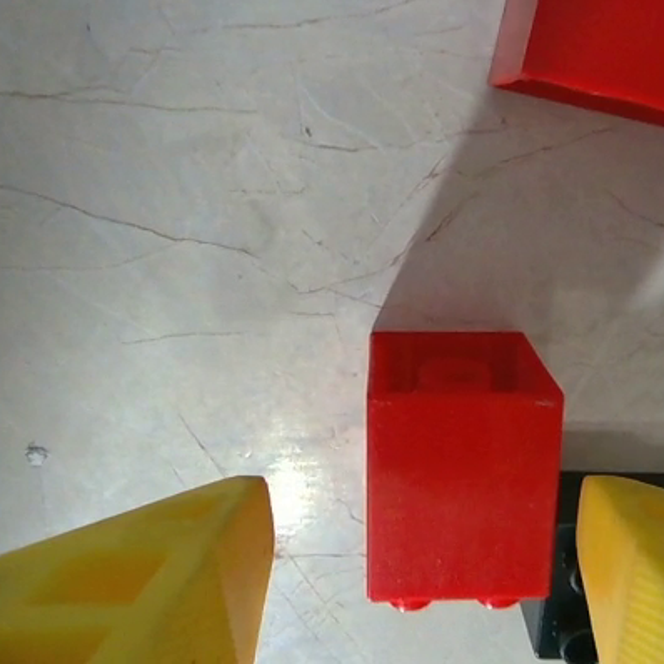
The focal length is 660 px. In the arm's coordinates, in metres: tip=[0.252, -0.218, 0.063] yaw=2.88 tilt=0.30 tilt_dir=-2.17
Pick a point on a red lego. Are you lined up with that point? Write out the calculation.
Red lego: at (464, 417)
Spot straight below the gripper: (416, 472)
Gap right in the image ≈ 0.008 m
Gap up in the image ≈ 0.009 m
Image right, in the arm's axes = (cos(yaw), sin(yaw)) = (cos(2.88), sin(2.88)) = (-0.966, 0.259)
Image up, in the arm's axes = (-sin(yaw), cos(yaw)) = (-0.259, -0.966)
Move = gap right × image right + gap up × image up = 0.008 × (-0.966, 0.259) + 0.009 × (-0.259, -0.966) = (-0.010, -0.007) m
Target = tip + move = (0.252, -0.218) + (-0.010, -0.007) = (0.242, -0.225) m
Distance to move = √((-0.010)² + (-0.007)²) = 0.012 m
Lined up (within 0.02 m)? 0.012 < 0.02, so yes
